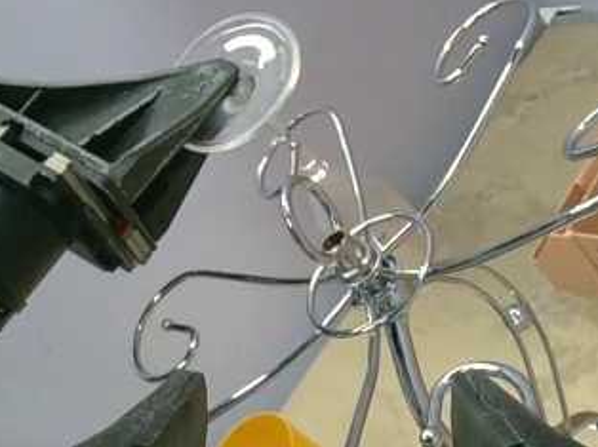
The depth of the spot at pixel <162, 46> is 28.5 inches.
In terms of distance to the camera, between the spot at pixel <77, 438> and the spot at pixel <73, 113> the larger belongs to the spot at pixel <77, 438>.
The spot at pixel <256, 364> sits 32.2 inches from the camera.
Of the spot at pixel <12, 291> and the spot at pixel <59, 339>, the shallower in depth is the spot at pixel <12, 291>.
